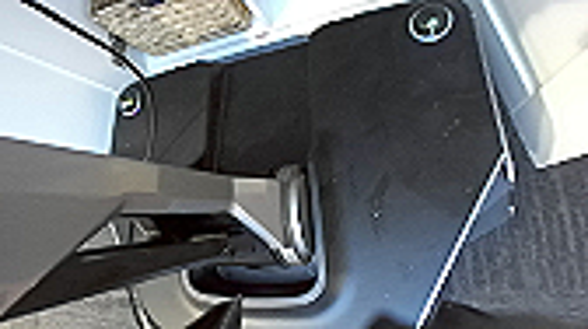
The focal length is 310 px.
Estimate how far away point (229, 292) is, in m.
0.437
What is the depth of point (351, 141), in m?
0.428
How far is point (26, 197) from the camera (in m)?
0.130
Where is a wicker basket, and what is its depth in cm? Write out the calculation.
Location: (166, 26)
Edge pixels: (110, 28), (243, 28)
Size in the image = 243 − 110 = 133 px
True size ≈ 30.3 cm
Distance = focal length × true size ÷ size in the image = 310 × 30.3 ÷ 133 = 70.6 cm
